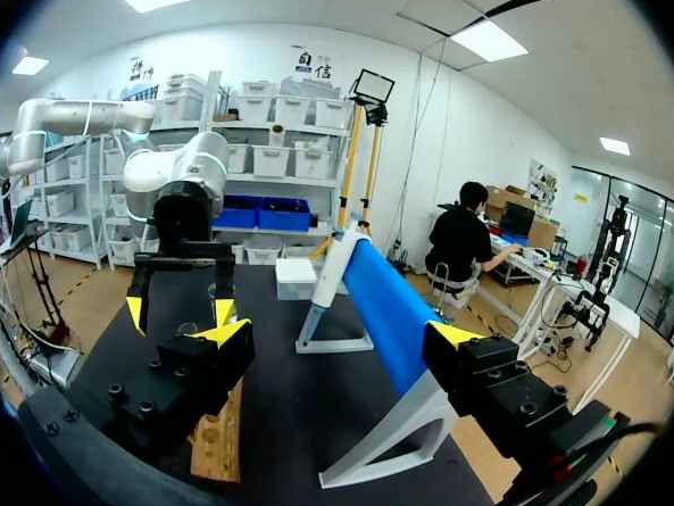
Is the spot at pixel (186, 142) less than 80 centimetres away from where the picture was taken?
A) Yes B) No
B

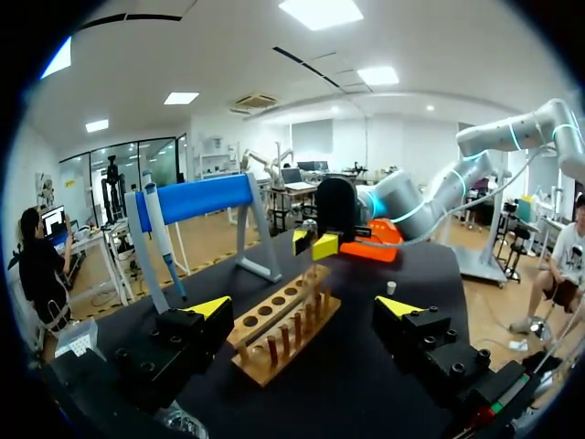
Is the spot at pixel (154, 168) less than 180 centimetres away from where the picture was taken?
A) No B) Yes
A

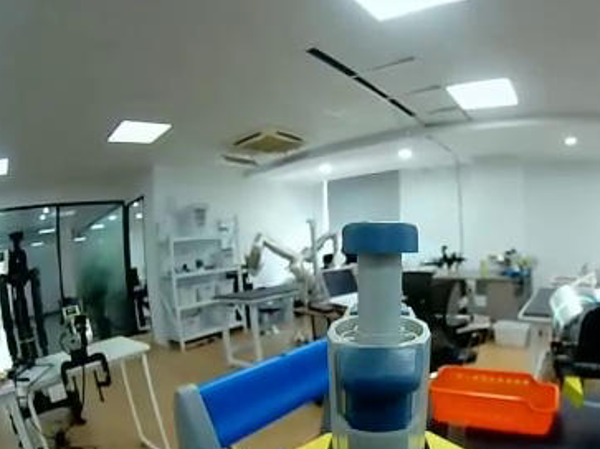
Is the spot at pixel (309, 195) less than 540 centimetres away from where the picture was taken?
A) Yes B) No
B

